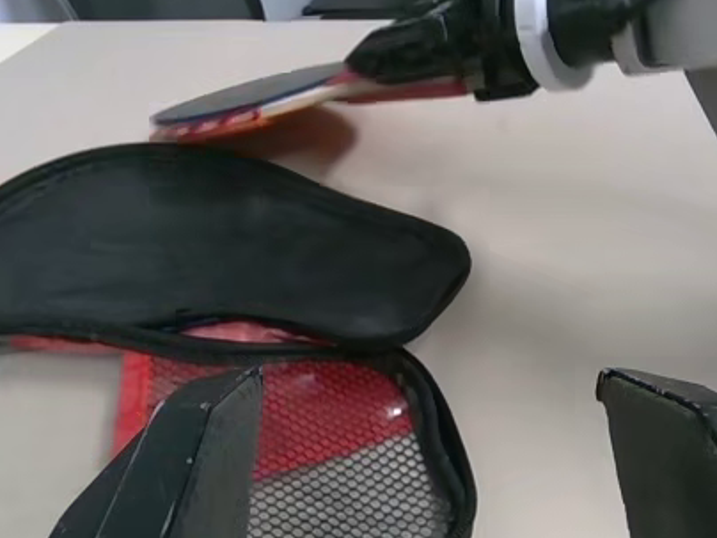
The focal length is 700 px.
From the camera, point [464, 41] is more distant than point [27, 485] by 6.9 cm.
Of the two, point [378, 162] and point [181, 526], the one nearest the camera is point [181, 526].
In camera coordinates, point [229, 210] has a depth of 39.1 cm.
